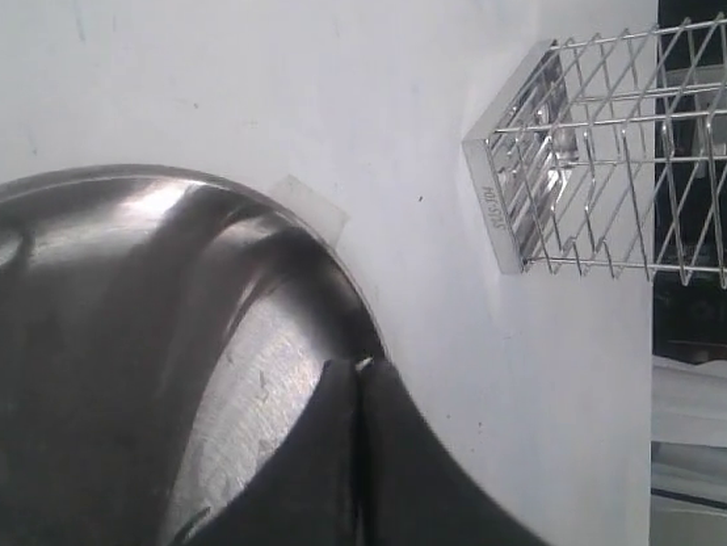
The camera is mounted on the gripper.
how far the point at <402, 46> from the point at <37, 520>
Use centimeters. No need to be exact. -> 25
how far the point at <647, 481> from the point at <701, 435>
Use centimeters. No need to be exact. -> 143
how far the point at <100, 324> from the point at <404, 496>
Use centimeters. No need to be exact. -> 13
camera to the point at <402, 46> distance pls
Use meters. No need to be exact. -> 0.31
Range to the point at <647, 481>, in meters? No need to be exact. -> 0.74
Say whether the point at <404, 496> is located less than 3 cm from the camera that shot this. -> no
